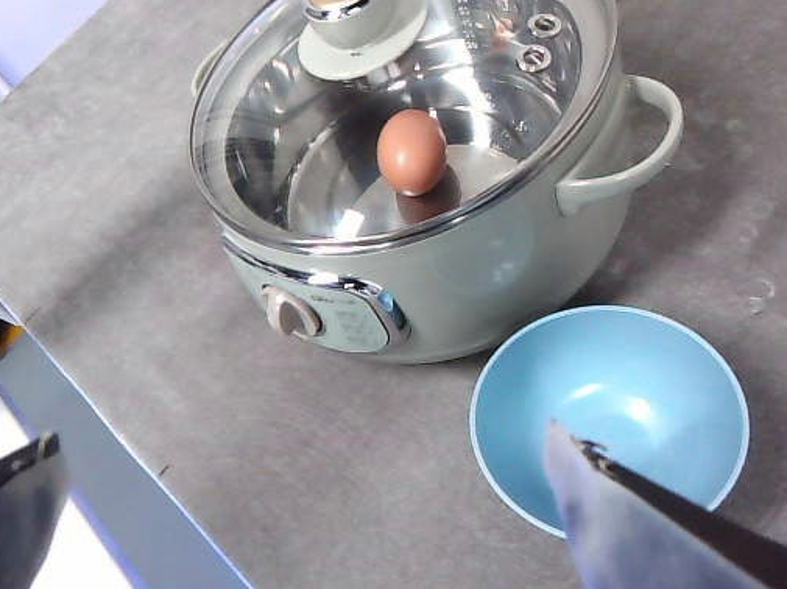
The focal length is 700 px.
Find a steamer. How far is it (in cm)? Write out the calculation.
Location: (426, 279)
Edge pixels: (231, 263), (617, 28)
Size in the image = sqrt((617 - 231)^2 + (263 - 28)^2) = 452 px
Physical size: about 23.0 cm
Distance from the camera = focal length * physical size / size in the image = 700 * 23.0 / 452 = 35.6 cm
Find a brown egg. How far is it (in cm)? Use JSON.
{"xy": [410, 153], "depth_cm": 41.6}
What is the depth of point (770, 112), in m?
0.446
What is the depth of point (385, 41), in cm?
35.0
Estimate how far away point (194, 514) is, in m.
0.450
